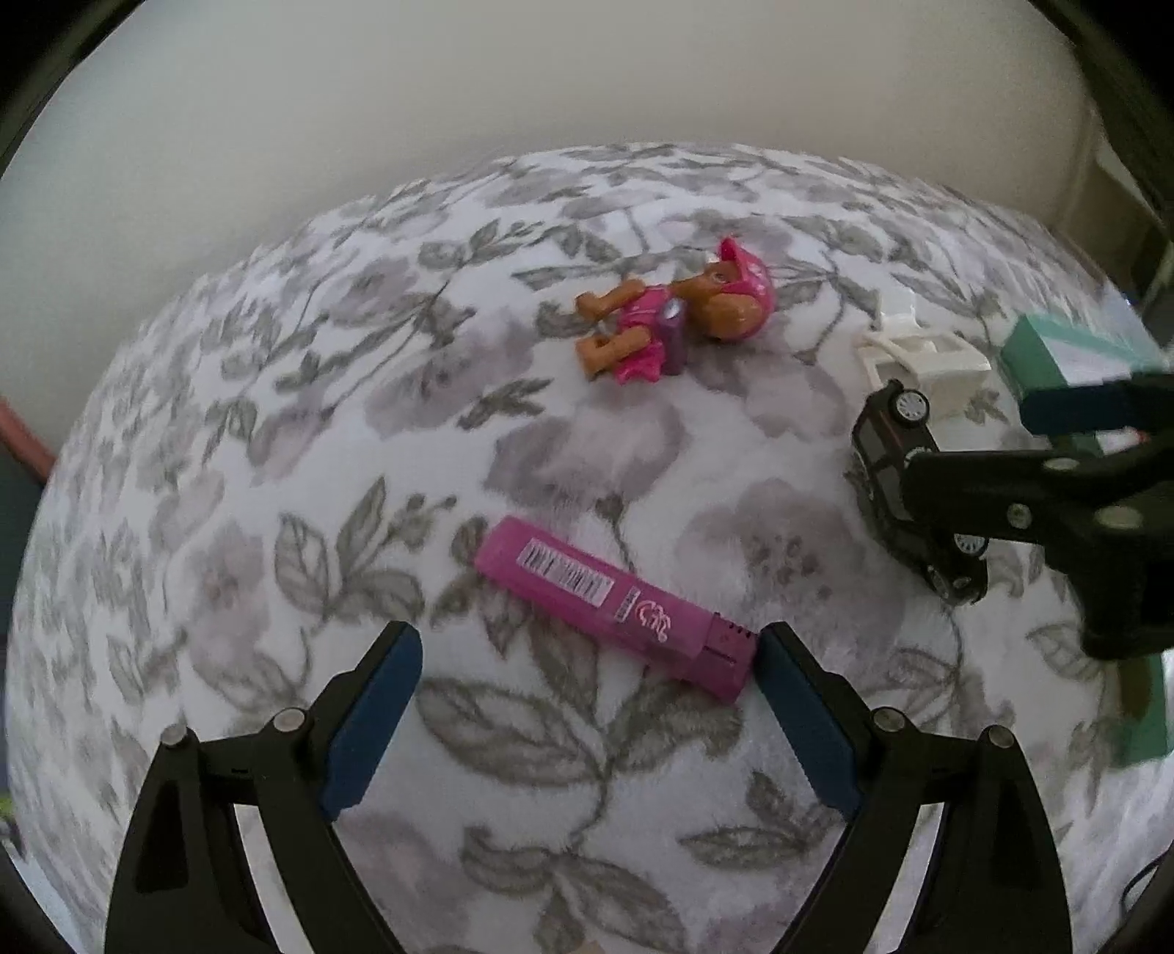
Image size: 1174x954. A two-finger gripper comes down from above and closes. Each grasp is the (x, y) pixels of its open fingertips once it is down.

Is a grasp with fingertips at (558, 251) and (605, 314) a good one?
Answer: No

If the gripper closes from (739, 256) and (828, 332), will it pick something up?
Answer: No

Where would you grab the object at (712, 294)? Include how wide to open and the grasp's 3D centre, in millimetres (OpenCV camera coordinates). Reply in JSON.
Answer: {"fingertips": [[623, 276], [747, 398]], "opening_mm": 85, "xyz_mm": [35, -68, 161]}

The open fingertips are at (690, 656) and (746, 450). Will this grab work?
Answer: No

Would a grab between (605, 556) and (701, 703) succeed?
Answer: No

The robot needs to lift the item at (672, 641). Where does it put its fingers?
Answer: [[590, 682], [655, 550]]

